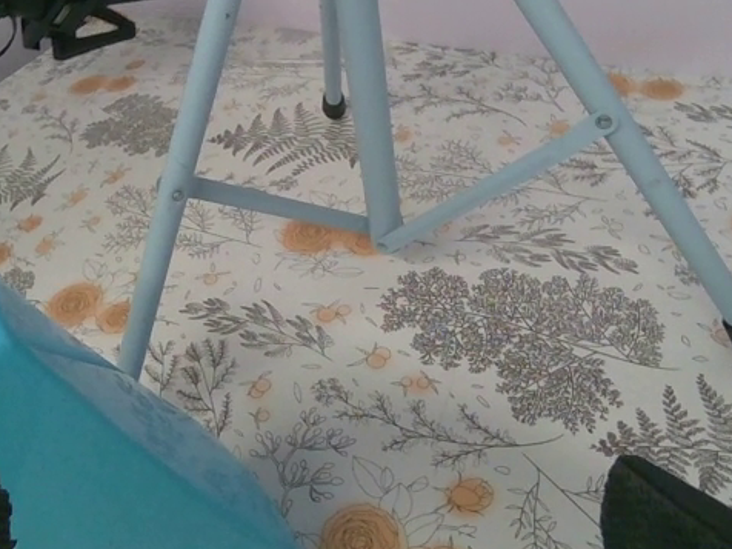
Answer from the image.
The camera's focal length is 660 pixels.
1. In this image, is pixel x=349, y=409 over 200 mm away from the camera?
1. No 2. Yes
2. Yes
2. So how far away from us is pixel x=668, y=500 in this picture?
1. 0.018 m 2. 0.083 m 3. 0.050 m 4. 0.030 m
2. 0.083 m
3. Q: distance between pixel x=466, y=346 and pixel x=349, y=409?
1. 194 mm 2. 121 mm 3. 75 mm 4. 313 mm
3. 75 mm
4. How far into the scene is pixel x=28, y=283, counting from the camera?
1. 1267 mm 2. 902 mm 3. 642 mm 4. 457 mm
4. 457 mm
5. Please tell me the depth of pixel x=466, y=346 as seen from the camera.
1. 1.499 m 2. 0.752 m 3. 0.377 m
3. 0.377 m
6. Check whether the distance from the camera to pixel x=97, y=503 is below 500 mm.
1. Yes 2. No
1. Yes
